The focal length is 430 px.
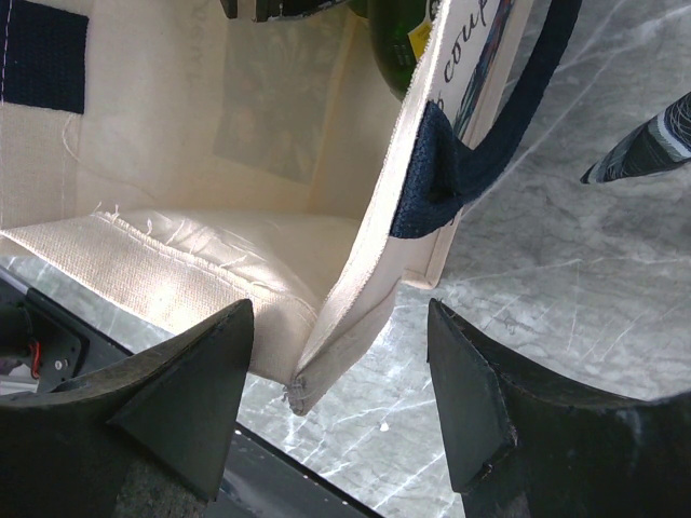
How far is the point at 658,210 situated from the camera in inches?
11.62

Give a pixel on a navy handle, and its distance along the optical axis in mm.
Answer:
[454, 162], 118 mm

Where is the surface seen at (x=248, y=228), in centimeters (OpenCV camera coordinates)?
(-4.7, -1.3, 19.3)

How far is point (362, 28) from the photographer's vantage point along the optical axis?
362 millimetres

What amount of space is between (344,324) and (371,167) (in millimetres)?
251

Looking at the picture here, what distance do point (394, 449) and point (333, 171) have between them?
246mm

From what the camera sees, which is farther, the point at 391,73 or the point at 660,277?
the point at 660,277

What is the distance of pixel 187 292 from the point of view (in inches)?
6.09

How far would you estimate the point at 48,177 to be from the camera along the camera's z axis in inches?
6.62

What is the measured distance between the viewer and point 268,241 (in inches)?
7.32

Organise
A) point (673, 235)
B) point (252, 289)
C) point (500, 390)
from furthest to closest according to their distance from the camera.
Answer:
point (673, 235) > point (252, 289) > point (500, 390)

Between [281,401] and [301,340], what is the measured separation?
0.283 meters

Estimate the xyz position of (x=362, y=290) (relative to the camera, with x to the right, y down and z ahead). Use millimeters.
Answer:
(3, 10, 124)

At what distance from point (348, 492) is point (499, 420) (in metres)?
0.355

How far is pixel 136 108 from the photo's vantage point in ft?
0.630

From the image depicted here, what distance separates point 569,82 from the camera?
314 mm

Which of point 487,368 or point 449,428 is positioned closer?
point 487,368

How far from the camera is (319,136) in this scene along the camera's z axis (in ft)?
1.201
